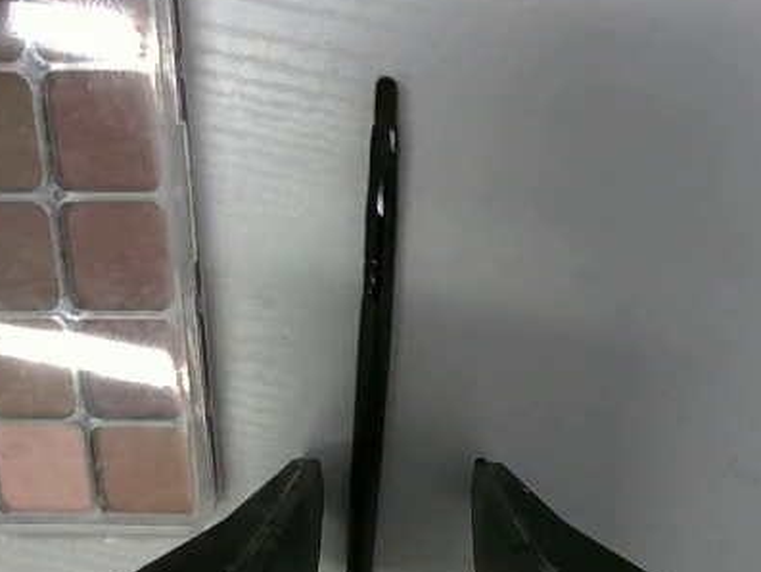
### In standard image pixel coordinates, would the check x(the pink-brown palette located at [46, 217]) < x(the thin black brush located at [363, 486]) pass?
yes

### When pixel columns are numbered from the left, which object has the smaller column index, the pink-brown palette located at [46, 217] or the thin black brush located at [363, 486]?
the pink-brown palette

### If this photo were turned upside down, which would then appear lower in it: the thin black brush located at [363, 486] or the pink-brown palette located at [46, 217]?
the pink-brown palette

